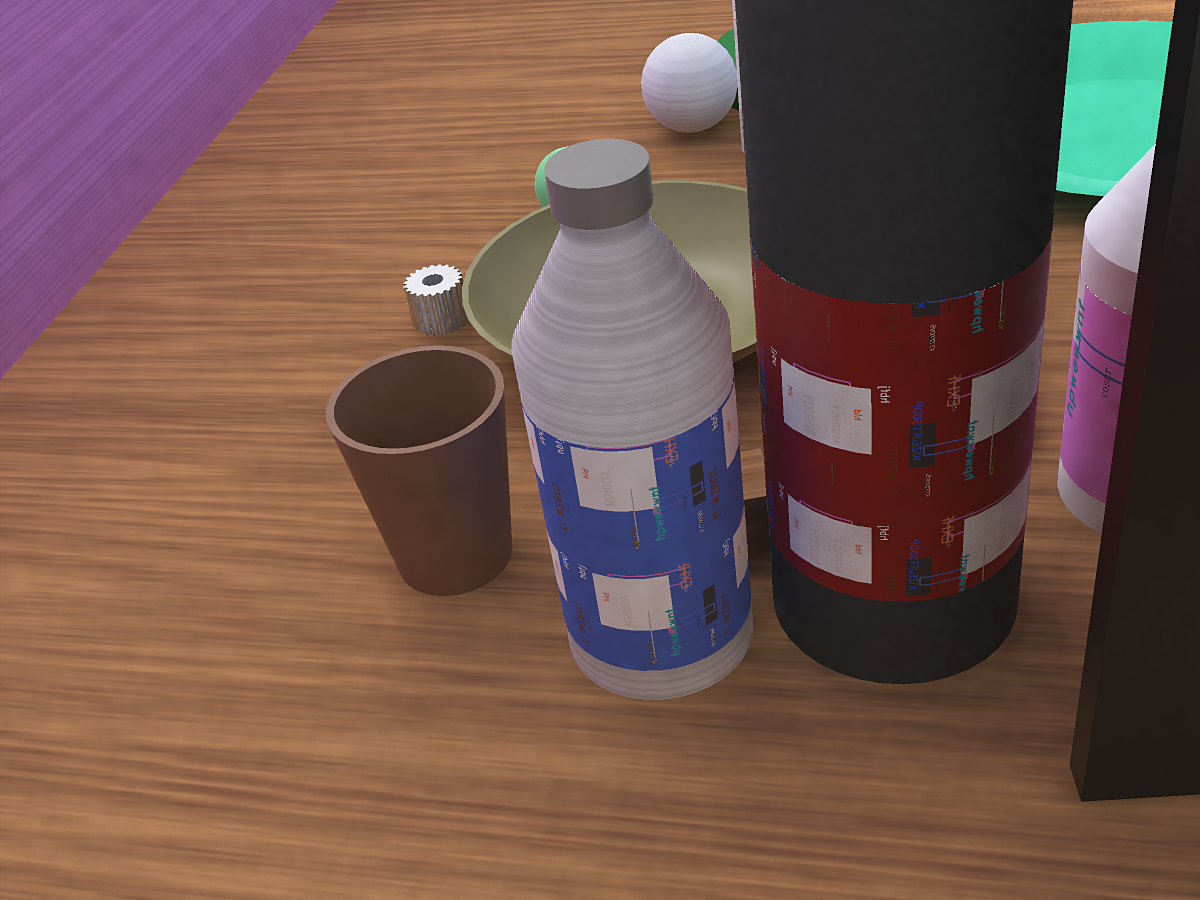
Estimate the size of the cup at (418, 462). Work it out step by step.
Actual size ≈ 9.5 cm
Edge pixels: (412, 348), (425, 593)
Size in pixels = √((425 − 412)² + (593 − 348)²) = 245 px
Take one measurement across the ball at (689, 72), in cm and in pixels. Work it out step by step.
Actual size ≈ 5.5 cm
Edge pixels: (689, 33), (689, 132)
Size in pixels = 132 − 33 = 99 px
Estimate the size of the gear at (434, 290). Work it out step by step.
Actual size ≈ 3.4 cm
Edge pixels: (429, 267), (445, 332)
Size in pixels = √((445 − 429)² + (332 − 267)²) = 67 px
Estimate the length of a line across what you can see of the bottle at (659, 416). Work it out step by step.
Actual size ≈ 6.5 cm
Edge pixels: (527, 428), (736, 410)
Size in pixels = √((736 − 527)² + (428 − 410)²) = 210 px
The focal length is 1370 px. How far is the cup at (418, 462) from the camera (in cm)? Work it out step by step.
Distance = focal length × actual size ÷ size in pixels = 1370 × 9.5 ÷ 245 = 53.1 cm
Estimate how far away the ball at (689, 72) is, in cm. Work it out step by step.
Distance = focal length × actual size ÷ size in pixels = 1370 × 5.5 ÷ 99 = 76.1 cm
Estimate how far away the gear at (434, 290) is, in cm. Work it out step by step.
Distance = focal length × actual size ÷ size in pixels = 1370 × 3.4 ÷ 67 = 69.5 cm
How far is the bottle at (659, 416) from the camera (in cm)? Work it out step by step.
Distance = focal length × actual size ÷ size in pixels = 1370 × 6.5 ÷ 210 = 42.4 cm
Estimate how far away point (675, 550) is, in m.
0.437
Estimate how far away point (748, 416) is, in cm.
59.9
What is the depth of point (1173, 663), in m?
0.383
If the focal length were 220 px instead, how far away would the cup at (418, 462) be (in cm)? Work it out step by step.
Distance = focal length × actual size ÷ size in pixels = 220 × 9.5 ÷ 245 = 8.5 cm
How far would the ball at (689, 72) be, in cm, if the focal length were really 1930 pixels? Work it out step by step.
Distance = focal length × actual size ÷ size in pixels = 1930 × 5.5 ÷ 99 = 107.2 cm
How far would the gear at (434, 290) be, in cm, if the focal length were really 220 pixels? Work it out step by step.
Distance = focal length × actual size ÷ size in pixels = 220 × 3.4 ÷ 67 = 11.2 cm
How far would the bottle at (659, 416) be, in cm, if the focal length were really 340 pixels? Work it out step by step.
Distance = focal length × actual size ÷ size in pixels = 340 × 6.5 ÷ 210 = 10.5 cm
